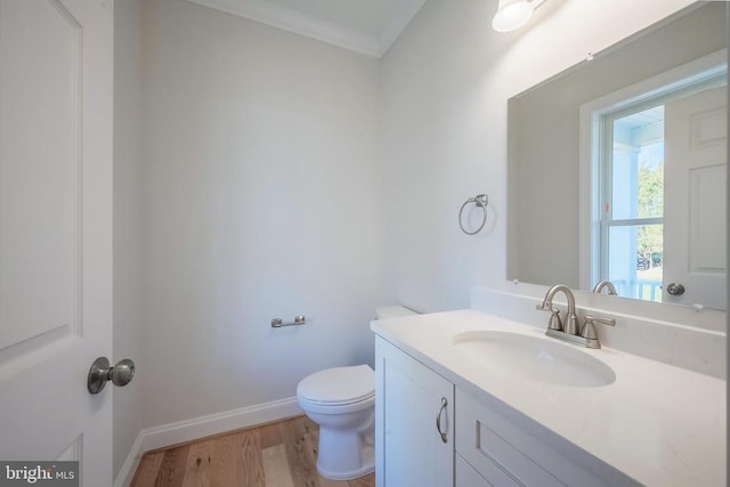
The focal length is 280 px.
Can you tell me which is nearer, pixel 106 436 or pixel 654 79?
pixel 106 436

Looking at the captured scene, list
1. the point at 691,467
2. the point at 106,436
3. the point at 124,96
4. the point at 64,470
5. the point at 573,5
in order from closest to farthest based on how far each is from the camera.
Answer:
the point at 691,467
the point at 64,470
the point at 106,436
the point at 573,5
the point at 124,96

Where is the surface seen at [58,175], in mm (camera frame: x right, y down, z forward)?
(-557, -125, 505)

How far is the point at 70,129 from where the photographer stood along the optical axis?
53 centimetres

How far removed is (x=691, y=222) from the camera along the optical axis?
2.28 feet

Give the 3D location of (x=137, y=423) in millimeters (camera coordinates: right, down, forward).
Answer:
(-1233, 976, 1503)

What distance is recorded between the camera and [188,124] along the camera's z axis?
64.4 inches

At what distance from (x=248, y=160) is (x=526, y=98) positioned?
153cm

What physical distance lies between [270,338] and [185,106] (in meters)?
1.50

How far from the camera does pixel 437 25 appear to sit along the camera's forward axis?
5.06 feet

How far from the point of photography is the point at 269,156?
5.96 ft

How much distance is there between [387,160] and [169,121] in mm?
1368

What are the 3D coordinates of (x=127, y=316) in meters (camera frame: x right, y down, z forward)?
(-1.16, 0.35, 1.35)

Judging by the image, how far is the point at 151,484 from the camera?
4.42 feet

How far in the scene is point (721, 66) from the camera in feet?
2.06

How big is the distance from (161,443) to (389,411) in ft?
4.76

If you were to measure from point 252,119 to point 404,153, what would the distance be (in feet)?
3.29

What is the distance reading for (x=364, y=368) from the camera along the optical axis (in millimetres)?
1684

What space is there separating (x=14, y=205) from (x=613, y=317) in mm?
1341

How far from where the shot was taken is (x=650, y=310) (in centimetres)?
76

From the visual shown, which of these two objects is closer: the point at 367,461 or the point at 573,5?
the point at 573,5

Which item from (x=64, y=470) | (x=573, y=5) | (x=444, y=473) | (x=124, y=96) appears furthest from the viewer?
(x=124, y=96)

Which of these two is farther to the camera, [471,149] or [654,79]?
[471,149]
